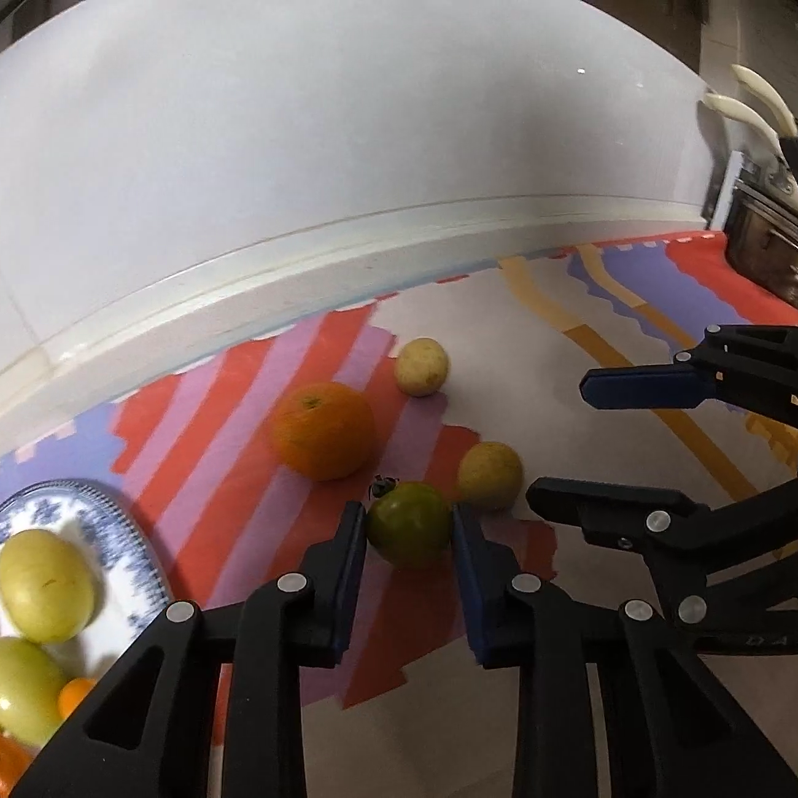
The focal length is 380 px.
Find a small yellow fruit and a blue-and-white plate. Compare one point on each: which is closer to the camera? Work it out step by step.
Small yellow fruit: at (420, 364), depth ≈ 17.6 cm
Blue-and-white plate: at (127, 555), depth ≈ 11.8 cm
Compare the depths: 11.8 < 17.6
Closer: blue-and-white plate
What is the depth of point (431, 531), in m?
0.115
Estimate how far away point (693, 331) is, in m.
0.237
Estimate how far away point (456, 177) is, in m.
0.212
